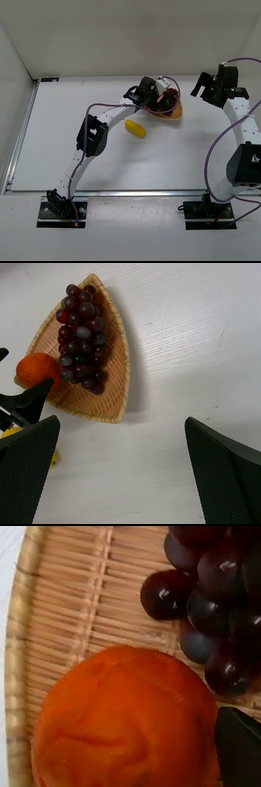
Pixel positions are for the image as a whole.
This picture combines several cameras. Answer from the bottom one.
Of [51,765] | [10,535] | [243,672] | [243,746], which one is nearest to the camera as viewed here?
[243,746]

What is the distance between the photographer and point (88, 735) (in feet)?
0.444

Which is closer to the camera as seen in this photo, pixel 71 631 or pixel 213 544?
pixel 213 544

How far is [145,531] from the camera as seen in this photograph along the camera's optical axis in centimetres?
19.9

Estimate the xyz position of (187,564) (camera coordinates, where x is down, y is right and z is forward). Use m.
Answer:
(-0.032, 0.020, 0.161)

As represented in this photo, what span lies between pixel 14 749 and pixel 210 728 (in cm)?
8.3

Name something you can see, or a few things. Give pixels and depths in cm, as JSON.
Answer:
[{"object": "small orange", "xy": [124, 738], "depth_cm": 13.3}]

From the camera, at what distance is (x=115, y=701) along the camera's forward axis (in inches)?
5.41

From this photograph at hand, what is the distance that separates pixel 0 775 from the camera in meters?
0.218

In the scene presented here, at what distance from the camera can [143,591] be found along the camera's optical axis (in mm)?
176

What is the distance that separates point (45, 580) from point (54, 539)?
0.019m

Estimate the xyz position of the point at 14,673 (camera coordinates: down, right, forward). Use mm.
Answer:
(7, -50, 191)

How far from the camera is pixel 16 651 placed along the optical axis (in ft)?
0.635

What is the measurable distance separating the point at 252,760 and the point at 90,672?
0.059m

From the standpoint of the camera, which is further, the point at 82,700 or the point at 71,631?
the point at 71,631

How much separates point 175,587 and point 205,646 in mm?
25

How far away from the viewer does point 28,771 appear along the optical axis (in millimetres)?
181

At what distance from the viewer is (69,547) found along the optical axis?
203 millimetres
